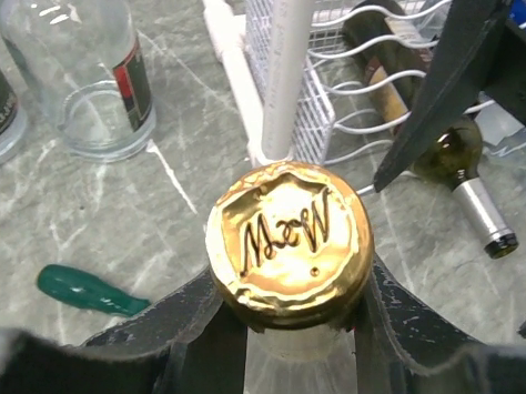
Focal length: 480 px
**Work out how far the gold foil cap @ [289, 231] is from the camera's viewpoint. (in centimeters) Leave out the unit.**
9.9

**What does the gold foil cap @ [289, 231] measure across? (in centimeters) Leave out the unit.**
3.3

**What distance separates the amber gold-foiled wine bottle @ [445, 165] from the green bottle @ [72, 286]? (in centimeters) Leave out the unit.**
32.1

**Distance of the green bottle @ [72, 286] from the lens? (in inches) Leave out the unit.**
14.1

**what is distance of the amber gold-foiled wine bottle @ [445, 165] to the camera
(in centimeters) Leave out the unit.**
43.1

